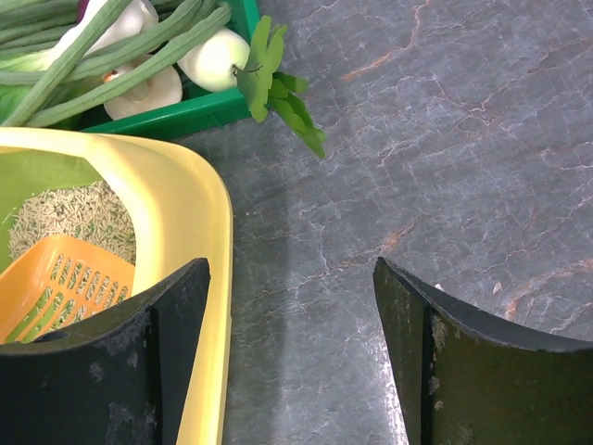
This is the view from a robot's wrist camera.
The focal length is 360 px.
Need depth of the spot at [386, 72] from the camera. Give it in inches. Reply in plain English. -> The spot at [386, 72] has a depth from the camera of 14.0 in.
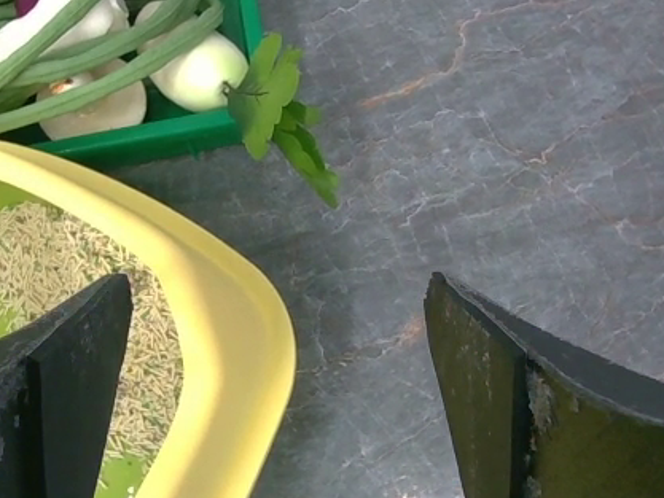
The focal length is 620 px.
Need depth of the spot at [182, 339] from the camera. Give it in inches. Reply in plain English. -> The spot at [182, 339] has a depth from the camera of 10.4 in.
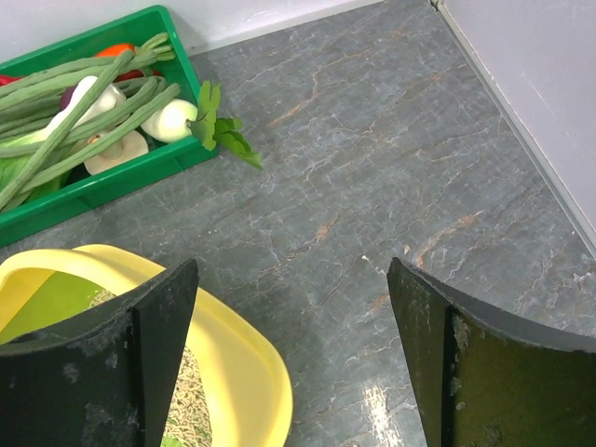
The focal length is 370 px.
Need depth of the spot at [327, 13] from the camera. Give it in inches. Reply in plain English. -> The spot at [327, 13] has a depth from the camera of 22.0 in.
